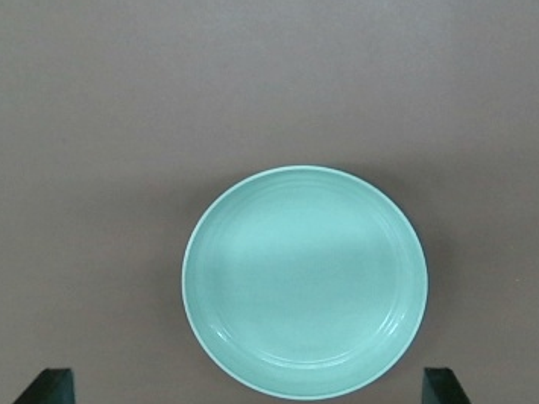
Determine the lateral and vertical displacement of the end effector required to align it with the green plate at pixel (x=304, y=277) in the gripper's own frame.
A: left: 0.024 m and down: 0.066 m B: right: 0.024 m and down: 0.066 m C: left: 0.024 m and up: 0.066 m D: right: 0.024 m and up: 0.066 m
B
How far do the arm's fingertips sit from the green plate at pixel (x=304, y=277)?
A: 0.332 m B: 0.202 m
A
